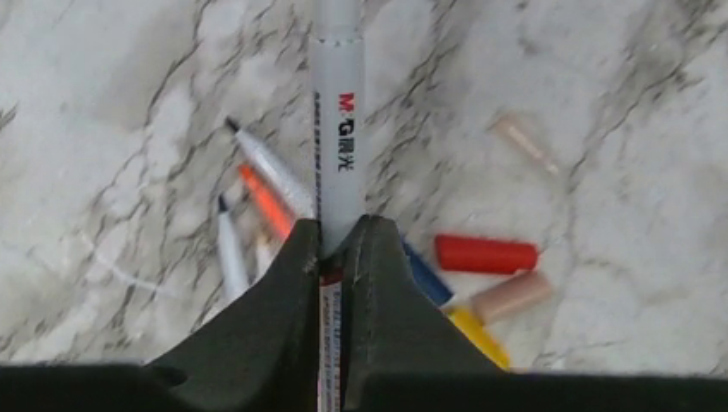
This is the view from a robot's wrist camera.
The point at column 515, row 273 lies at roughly 31 centimetres from the camera.
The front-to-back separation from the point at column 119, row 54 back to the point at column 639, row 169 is 4 centimetres.
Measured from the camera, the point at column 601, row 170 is 31 centimetres away.
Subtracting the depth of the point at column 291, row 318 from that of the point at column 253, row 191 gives 18 centimetres.
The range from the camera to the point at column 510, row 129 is 30 centimetres.
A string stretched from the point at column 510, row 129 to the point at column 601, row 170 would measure 4 centimetres.
